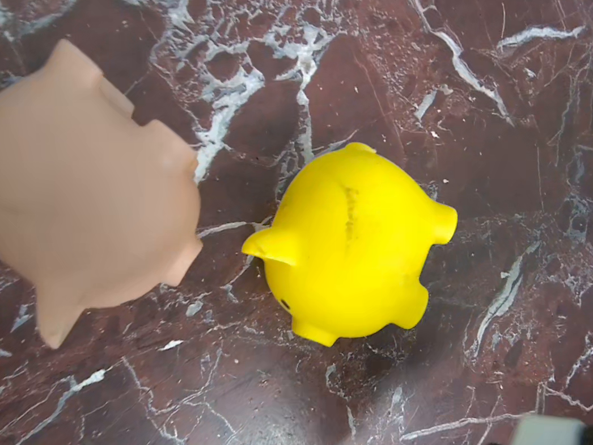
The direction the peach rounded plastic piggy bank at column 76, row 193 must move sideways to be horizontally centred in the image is right.
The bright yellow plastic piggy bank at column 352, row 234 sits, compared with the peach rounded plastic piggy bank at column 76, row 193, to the right in the photo.
